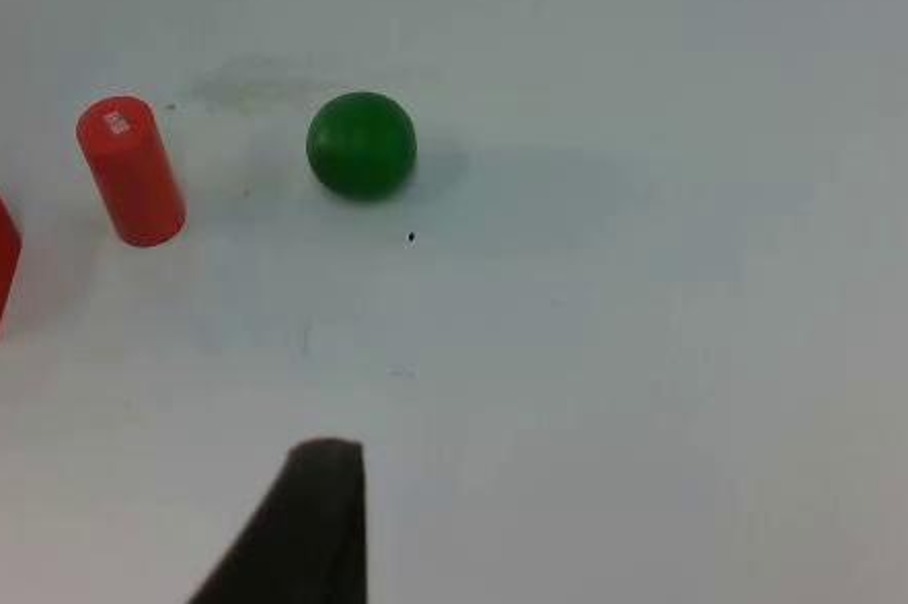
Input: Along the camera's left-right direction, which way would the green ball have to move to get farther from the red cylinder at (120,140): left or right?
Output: right
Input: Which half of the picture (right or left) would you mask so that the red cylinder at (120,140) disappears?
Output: left
